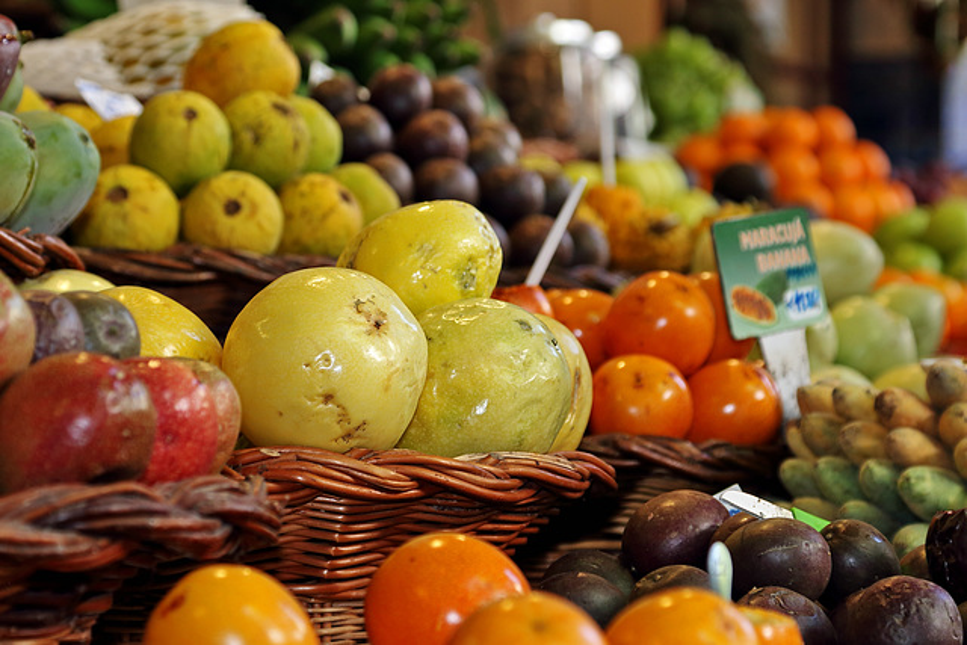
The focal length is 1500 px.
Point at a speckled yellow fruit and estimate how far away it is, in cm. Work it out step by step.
Location: (325, 361)
Opposite edges: (222, 354), (425, 369)
Apparent size = √((425 − 222)² + (369 − 354)²) = 204 px
True size ≈ 10.1 cm
Distance = focal length × true size / apparent size = 1500 × 10.1 / 204 = 74.3 cm
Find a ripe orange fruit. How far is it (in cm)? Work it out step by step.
Location: (662, 320)
Opposite edges: (608, 311), (713, 330)
Apparent size = √((713 − 608)² + (330 − 311)²) = 107 px
True size ≈ 7.4 cm
Distance = focal length × true size / apparent size = 1500 × 7.4 / 107 = 103.7 cm
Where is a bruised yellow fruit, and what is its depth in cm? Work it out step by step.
Location: (168, 325)
Opposite edges: (105, 289), (221, 361)
Apparent size = √((221 − 105)² + (361 − 289)²) = 137 px
True size ≈ 7.2 cm
Distance = focal length × true size / apparent size = 1500 × 7.2 / 137 = 78.8 cm
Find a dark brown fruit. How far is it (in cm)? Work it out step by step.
Location: (780, 556)
Opposite edges: (729, 550), (831, 564)
Apparent size = √((831 − 729)² + (564 − 550)²) = 103 px
True size ≈ 5.0 cm
Distance = focal length × true size / apparent size = 1500 × 5.0 / 103 = 72.8 cm
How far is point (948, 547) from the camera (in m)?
0.77
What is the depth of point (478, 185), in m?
1.28
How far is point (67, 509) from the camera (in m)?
0.58
